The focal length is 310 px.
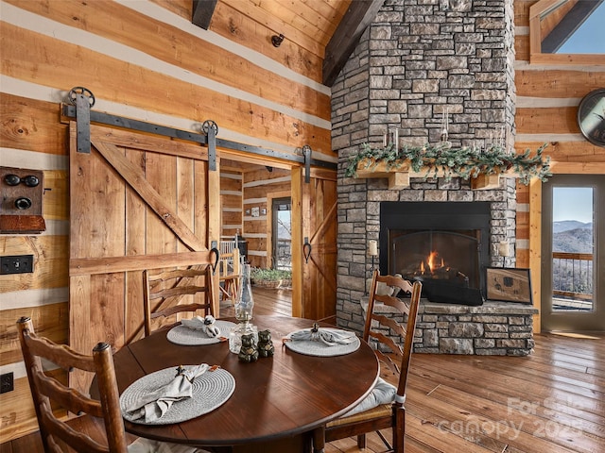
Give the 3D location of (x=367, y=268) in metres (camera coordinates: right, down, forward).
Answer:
(0.76, 0.49, 3.65)

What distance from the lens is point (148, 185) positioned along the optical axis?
2498mm

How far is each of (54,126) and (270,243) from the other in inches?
216

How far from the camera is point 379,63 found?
3537mm

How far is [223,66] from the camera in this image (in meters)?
3.02

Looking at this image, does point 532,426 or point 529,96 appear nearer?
point 532,426

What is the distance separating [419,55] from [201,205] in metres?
2.89

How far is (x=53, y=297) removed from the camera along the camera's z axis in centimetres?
210

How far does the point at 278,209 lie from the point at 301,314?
3.97 meters

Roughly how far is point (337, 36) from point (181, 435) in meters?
4.18

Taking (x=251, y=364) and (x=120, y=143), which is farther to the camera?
(x=120, y=143)

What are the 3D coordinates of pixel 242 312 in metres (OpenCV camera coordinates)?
(-0.28, 0.40, 1.45)

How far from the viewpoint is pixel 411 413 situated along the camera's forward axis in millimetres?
2176

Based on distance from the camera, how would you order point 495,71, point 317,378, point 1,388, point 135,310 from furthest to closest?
1. point 495,71
2. point 135,310
3. point 1,388
4. point 317,378

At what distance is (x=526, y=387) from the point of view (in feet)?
8.25

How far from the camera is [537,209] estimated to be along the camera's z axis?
12.8 feet

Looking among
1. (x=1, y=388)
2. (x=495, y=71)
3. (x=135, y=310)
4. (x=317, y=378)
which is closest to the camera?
(x=317, y=378)

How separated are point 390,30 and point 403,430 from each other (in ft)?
12.6

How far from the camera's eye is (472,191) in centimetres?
345

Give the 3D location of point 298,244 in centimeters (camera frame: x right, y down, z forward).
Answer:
(-5, 23, 385)

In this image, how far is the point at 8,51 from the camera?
1.92 metres

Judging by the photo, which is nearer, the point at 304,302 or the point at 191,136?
the point at 191,136

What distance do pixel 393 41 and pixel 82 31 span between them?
2994 millimetres
